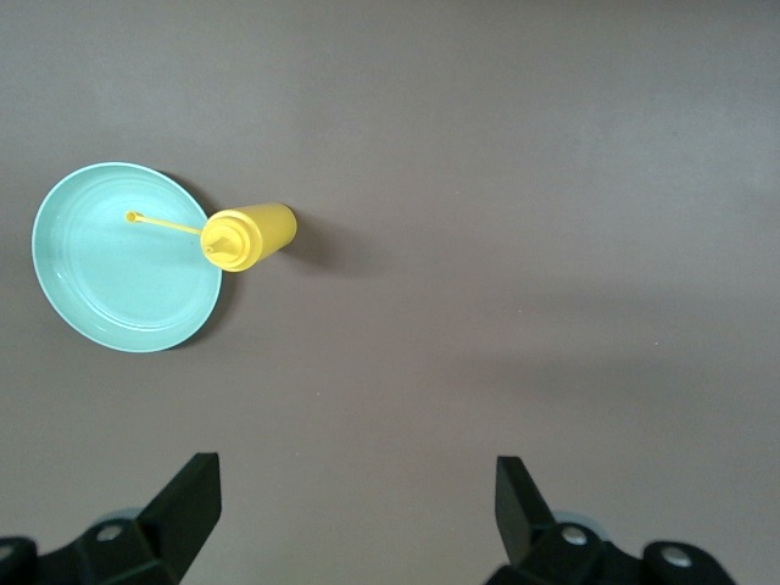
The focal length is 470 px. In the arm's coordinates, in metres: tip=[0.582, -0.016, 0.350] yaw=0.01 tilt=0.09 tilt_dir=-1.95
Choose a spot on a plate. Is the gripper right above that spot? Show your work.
Plate: pixel (134, 287)
Spot straight below the gripper: (390, 286)
Error right in the image ~ -0.275 m
Error up in the image ~ 0.004 m
Image right, in the arm's axes = (cos(yaw), sin(yaw)) = (cos(0.01), sin(0.01)) = (1.000, 0.010)
Image up, in the arm's axes = (-sin(yaw), cos(yaw)) = (-0.010, 1.000)
Move = error right * image right + error up * image up = -0.275 * (1.000, 0.010) + 0.004 * (-0.010, 1.000) = (-0.275, 0.001) m
Target = tip + move = (0.582, -0.016) + (-0.275, 0.001) = (0.307, -0.015) m
Distance to move = sqrt((-0.275)**2 + 0.001**2) = 0.275 m
Lined up (within 0.02 m)? 0.275 >= 0.02, so no
